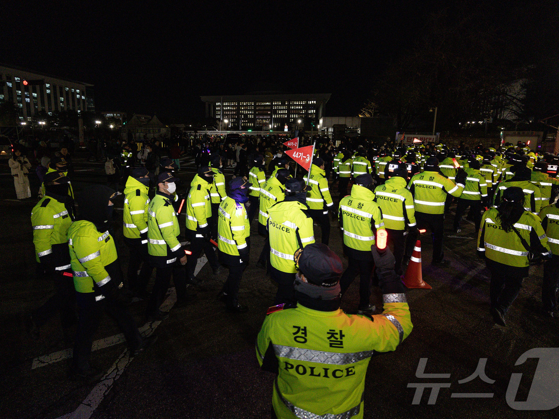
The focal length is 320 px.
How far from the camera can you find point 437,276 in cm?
625

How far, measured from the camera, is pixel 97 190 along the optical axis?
337 cm

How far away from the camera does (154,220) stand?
416 cm

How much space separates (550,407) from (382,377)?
5.26 feet

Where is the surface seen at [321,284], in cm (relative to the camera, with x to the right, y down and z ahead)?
(22, 39, 167)

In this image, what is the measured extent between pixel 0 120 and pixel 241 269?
92979 millimetres

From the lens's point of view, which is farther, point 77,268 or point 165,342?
point 165,342

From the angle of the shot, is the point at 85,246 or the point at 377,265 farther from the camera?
the point at 85,246

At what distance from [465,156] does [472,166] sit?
10.0 feet

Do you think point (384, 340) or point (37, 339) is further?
point (37, 339)

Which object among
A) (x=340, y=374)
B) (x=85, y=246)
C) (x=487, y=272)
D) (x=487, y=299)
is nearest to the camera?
(x=340, y=374)

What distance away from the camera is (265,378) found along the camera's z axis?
3499 mm

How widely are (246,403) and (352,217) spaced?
8.88 feet

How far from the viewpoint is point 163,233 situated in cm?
410

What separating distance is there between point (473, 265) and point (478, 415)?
4.30 m

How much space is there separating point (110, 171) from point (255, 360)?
434 inches

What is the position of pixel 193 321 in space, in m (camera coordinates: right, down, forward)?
(-1.23, 1.59, 4.54)

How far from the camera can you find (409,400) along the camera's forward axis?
10.9ft

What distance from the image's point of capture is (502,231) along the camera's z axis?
439cm

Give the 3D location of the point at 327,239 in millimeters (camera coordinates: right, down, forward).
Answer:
(1045, 660, 7093)

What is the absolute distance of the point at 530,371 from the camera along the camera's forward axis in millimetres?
3805

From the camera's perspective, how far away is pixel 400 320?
1.82 meters

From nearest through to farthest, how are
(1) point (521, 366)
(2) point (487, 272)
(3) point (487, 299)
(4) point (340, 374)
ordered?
(4) point (340, 374)
(1) point (521, 366)
(3) point (487, 299)
(2) point (487, 272)
